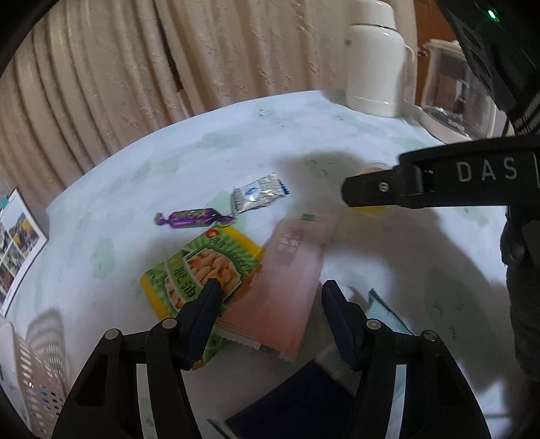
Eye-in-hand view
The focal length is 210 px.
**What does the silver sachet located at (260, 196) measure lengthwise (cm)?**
Judging from the image, the silver sachet located at (260, 196) is about 5.3cm long.

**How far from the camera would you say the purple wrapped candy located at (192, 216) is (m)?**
Seen from the camera, the purple wrapped candy located at (192, 216) lies at a depth of 0.179m.

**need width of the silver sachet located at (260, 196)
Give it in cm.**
The silver sachet located at (260, 196) measures 2.5cm across.

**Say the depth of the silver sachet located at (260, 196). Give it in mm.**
The silver sachet located at (260, 196) has a depth from the camera of 180mm.

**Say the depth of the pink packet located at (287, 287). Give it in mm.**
Relative to the camera, the pink packet located at (287, 287) sits at a depth of 113mm.

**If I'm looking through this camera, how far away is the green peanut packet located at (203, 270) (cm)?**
The green peanut packet located at (203, 270) is at a depth of 13.6cm.

